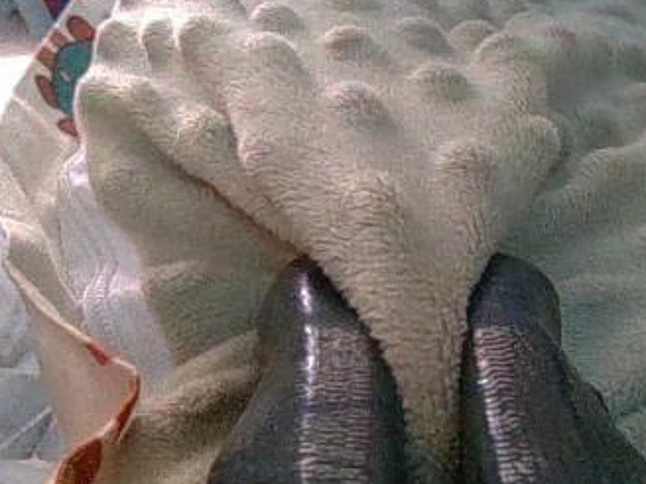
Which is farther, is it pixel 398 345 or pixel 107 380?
pixel 107 380

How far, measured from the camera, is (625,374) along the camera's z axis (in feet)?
0.315

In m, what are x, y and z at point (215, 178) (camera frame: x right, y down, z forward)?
(-0.014, -0.008, 0.110)

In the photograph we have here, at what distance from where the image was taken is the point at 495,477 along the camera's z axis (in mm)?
60

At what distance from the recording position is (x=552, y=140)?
0.373 feet

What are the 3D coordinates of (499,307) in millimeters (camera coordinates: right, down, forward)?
(17, 6, 76)

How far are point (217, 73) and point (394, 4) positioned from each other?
2.30 inches

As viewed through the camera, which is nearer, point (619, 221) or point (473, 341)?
point (473, 341)

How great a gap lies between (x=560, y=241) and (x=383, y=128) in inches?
1.24

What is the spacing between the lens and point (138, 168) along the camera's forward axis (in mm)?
120

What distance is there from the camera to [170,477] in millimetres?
87

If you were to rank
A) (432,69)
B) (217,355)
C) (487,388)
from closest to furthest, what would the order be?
(487,388) < (217,355) < (432,69)

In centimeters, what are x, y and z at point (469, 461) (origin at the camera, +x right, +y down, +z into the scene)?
(1.2, 1.8, 6.3)

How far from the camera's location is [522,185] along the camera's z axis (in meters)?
0.103

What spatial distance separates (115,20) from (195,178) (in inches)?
2.14

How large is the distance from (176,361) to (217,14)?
0.242 feet

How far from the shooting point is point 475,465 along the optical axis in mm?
62

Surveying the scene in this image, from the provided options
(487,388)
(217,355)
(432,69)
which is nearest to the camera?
(487,388)

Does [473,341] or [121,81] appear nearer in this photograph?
[473,341]

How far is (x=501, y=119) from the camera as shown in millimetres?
115

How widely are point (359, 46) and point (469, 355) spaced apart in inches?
2.91

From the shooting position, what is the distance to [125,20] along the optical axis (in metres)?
0.155

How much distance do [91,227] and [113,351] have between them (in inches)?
0.98
